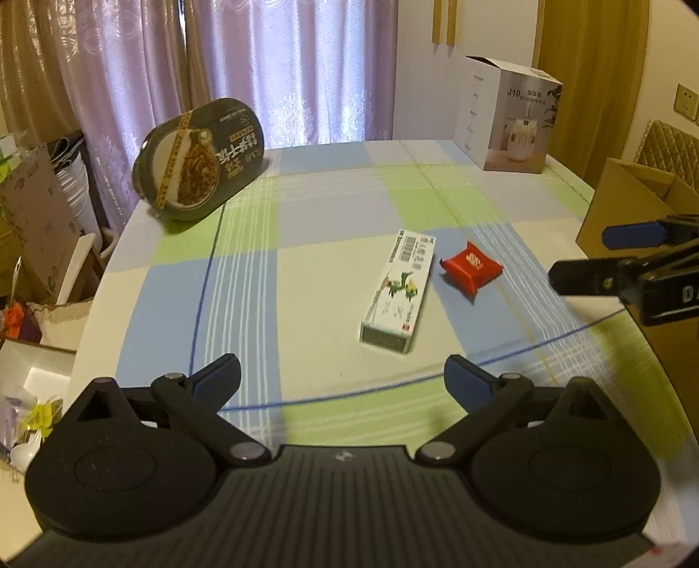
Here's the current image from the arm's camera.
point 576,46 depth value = 45.8 centimeters.
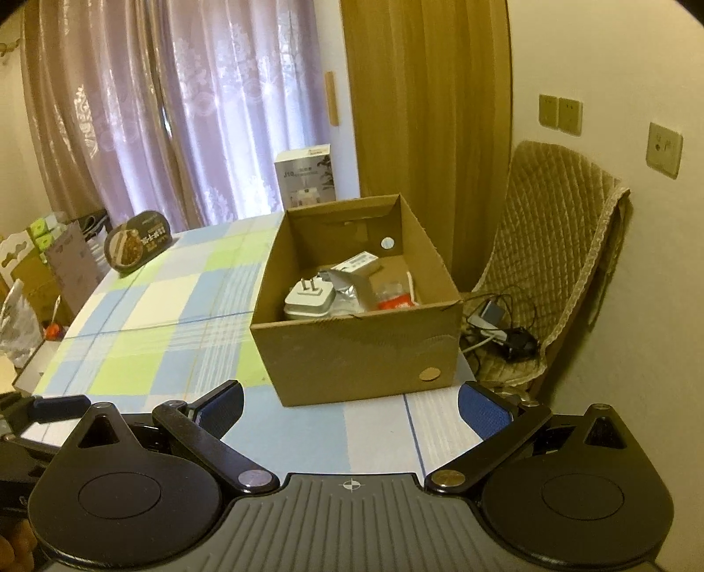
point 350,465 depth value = 32.3 centimeters.
